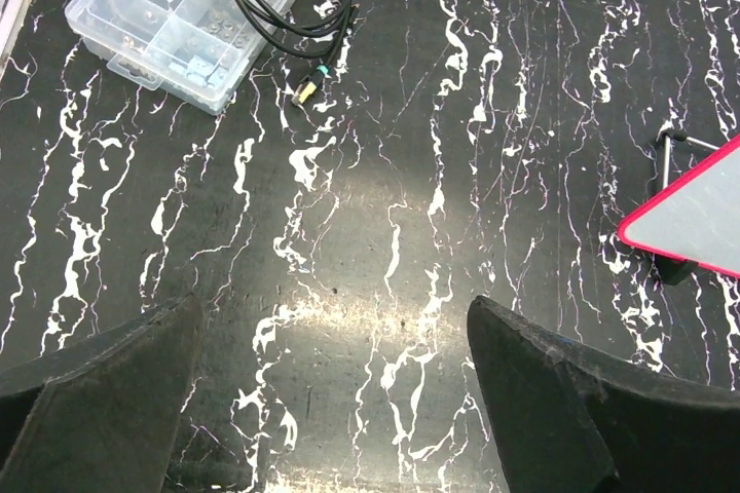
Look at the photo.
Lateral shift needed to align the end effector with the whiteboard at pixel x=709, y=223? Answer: About 31.6 centimetres to the right.
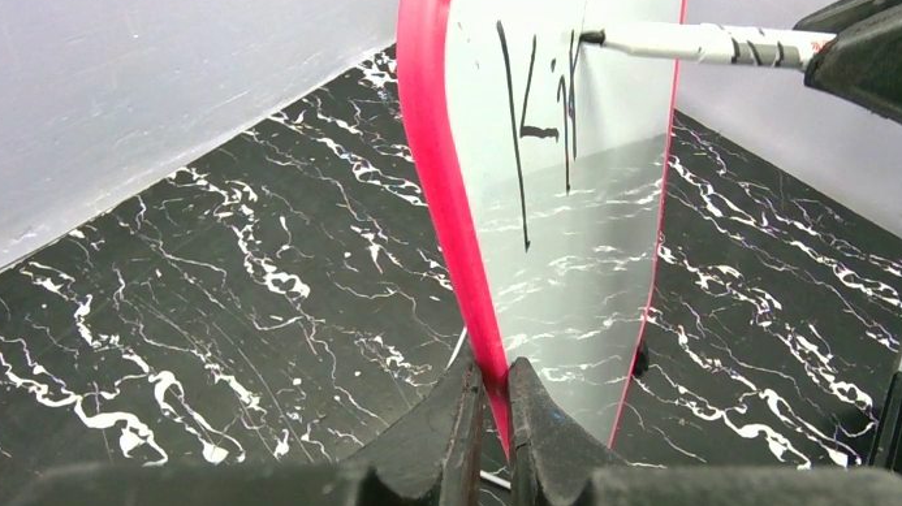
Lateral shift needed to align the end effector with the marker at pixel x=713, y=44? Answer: About 5.9 centimetres to the right.
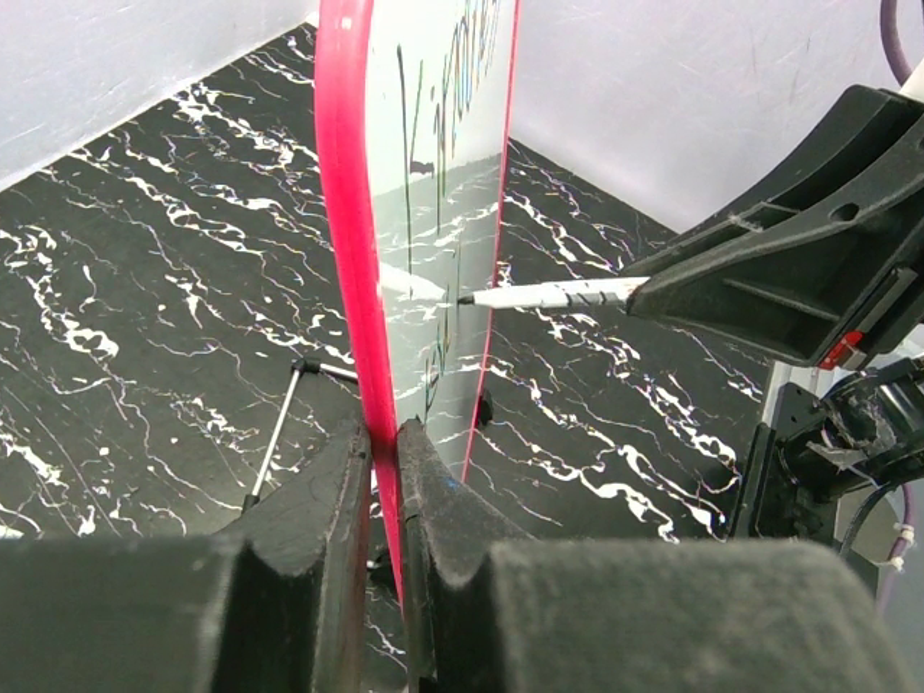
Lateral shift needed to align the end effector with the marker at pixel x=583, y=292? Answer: About 7.9 centimetres to the right.
